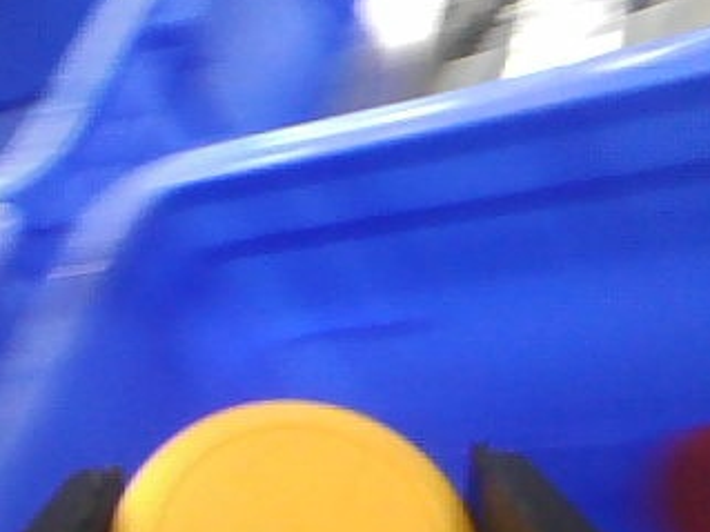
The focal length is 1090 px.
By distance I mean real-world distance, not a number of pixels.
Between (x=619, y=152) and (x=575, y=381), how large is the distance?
0.105 metres

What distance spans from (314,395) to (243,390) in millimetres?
34

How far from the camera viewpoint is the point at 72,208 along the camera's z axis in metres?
0.411

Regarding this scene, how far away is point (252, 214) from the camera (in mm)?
342

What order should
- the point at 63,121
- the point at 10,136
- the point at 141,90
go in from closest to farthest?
the point at 63,121, the point at 141,90, the point at 10,136

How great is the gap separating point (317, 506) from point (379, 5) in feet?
1.891

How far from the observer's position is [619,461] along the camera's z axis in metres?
0.392

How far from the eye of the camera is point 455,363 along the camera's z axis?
0.379 metres

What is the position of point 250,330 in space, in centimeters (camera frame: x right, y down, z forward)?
(-3.7, 2.3, 38.2)

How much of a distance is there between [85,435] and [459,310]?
0.407 ft

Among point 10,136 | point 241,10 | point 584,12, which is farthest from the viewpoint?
point 10,136

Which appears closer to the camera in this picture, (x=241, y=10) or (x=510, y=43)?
(x=241, y=10)

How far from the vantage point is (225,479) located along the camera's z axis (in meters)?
0.108

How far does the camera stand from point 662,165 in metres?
0.292

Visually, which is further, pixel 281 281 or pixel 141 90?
pixel 141 90

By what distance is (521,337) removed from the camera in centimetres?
35.9

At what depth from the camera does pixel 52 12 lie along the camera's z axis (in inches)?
29.05

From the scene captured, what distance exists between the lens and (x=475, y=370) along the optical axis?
0.378 metres

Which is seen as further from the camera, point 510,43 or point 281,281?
point 510,43

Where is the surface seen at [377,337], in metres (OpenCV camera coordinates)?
(0.007, 0.024, 0.376)

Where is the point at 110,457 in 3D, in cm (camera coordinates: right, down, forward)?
(-7.2, 5.7, 32.1)

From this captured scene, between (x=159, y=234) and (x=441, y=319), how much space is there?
9.6 cm

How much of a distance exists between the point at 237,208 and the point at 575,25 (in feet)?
0.970
